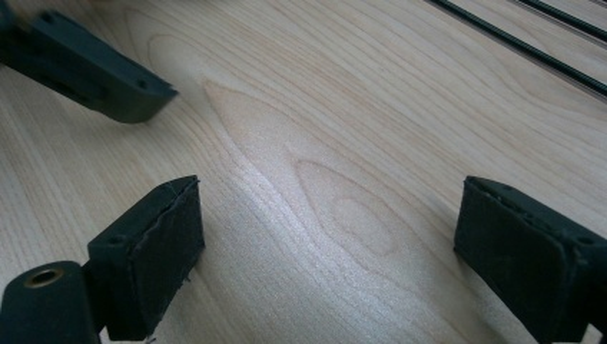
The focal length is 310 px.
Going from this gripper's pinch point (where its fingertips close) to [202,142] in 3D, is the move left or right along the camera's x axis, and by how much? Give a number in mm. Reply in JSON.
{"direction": "left", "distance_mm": 47}

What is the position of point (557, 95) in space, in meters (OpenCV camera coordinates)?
(0.108, -0.033, 0.131)

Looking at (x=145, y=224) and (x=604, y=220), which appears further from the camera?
(x=604, y=220)

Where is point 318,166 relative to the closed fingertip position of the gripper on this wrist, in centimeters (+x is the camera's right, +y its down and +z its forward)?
(-0.3, -0.8, 0.2)

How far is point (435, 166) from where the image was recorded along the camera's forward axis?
11.5 centimetres

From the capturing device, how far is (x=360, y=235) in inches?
4.03

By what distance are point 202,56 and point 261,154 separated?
6.1 cm

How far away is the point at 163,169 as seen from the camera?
0.375 ft

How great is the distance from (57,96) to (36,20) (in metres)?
0.051

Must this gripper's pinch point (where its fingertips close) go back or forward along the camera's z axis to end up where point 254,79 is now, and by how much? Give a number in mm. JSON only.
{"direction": "forward", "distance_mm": 23}

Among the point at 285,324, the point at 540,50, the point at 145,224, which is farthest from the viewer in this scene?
the point at 540,50

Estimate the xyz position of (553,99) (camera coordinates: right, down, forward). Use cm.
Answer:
(10.6, -3.0, 13.0)

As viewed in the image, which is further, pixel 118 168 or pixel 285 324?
pixel 118 168

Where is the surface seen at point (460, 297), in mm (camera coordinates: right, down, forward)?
(47, 38, 93)

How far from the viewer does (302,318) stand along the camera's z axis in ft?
0.297

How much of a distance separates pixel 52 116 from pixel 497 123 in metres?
0.181

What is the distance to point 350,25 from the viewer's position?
0.153 m

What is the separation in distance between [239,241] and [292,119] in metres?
0.052

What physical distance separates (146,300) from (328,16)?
0.484ft

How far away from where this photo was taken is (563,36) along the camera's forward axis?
148 millimetres

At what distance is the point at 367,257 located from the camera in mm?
99

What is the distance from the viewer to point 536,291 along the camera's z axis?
6.3cm

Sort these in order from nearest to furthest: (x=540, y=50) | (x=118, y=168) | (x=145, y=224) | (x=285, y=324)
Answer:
(x=145, y=224) < (x=285, y=324) < (x=118, y=168) < (x=540, y=50)

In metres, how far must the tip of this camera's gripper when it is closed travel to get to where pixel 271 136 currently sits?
0.030

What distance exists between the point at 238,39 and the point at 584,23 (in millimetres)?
167

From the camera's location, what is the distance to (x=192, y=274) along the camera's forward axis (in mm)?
96

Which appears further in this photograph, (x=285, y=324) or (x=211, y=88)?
(x=211, y=88)
